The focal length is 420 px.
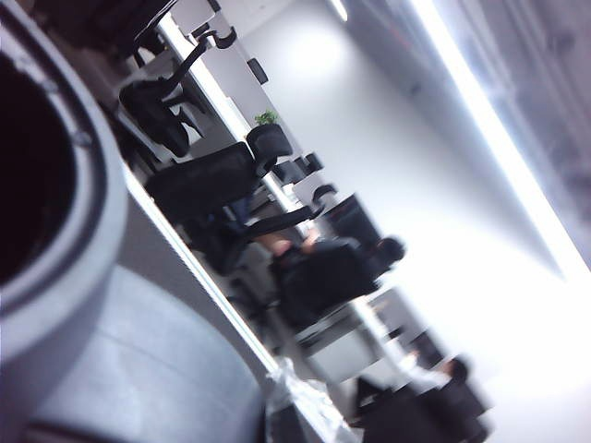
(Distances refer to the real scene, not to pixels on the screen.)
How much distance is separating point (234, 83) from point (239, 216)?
1.30m

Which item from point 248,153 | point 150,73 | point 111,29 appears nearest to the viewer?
point 248,153

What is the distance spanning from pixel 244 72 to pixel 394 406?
2.77 m

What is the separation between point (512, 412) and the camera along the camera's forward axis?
3531mm

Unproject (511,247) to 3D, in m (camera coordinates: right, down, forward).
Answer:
(1.947, 0.255, 3.906)

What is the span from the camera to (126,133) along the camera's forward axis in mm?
2618

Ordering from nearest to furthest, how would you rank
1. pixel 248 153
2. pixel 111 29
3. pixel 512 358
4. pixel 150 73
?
pixel 248 153 → pixel 111 29 → pixel 150 73 → pixel 512 358

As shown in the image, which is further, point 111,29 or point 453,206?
point 453,206

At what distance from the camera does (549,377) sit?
3.54m

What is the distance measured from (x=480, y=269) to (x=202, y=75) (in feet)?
9.65

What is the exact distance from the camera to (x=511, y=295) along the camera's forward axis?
3.80 meters

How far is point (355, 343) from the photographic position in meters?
3.77

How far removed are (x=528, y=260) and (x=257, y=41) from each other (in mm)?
3660

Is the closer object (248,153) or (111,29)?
(248,153)

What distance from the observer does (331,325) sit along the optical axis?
3.96 meters

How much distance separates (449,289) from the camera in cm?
390.0

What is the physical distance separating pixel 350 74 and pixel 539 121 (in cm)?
204.3

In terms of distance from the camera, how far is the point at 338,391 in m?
3.69

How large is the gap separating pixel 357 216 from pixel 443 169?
123.6 cm

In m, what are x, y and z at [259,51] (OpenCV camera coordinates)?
(-0.463, -1.918, 4.779)

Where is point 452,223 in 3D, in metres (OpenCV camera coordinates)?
(1.454, 0.035, 4.048)

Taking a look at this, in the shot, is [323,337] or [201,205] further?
[323,337]

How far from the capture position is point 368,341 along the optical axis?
3.76 meters
